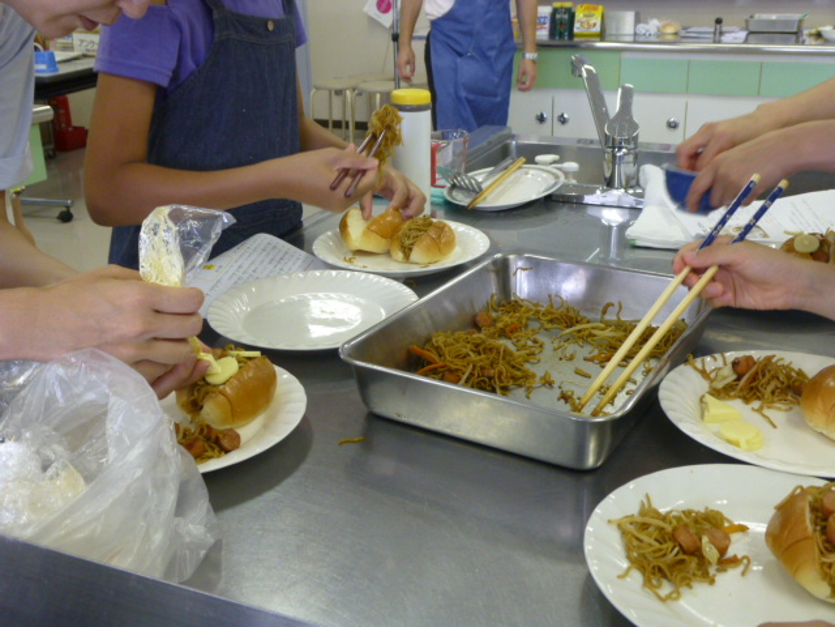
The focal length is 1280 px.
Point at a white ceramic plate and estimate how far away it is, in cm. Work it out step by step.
Location: (305, 310)
Edges: (209, 320), (415, 297)
Size in pixels = sqrt((415 - 209)^2 + (320 - 297)^2) = 207 px
True size ≈ 23.8 cm
Depth = focal length * true size / size in pixels = 1280 * 23.8 / 207 = 147.2 cm
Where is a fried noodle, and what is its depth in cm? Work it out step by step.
Location: (668, 551)
Edges: (609, 521), (749, 566)
Size in pixels = sqrt((749 - 609)^2 + (566 - 521)^2) = 147 px
True size ≈ 11.5 cm
Depth = focal length * true size / size in pixels = 1280 * 11.5 / 147 = 100.1 cm
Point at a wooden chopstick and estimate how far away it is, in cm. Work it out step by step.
Location: (663, 297)
Edges: (577, 409), (757, 174)
Size in pixels = sqrt((757 - 577)^2 + (409 - 174)^2) = 296 px
True size ≈ 28.4 cm
Depth = focal length * true size / size in pixels = 1280 * 28.4 / 296 = 122.8 cm
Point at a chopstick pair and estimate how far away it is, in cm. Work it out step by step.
Location: (669, 294)
Edges: (581, 409), (784, 179)
Size in pixels = sqrt((784 - 581)^2 + (409 - 179)^2) = 307 px
True size ≈ 29.3 cm
Depth = focal length * true size / size in pixels = 1280 * 29.3 / 307 = 122.2 cm
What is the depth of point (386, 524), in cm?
108.0
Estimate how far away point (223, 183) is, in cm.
156.3
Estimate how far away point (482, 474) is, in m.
1.137
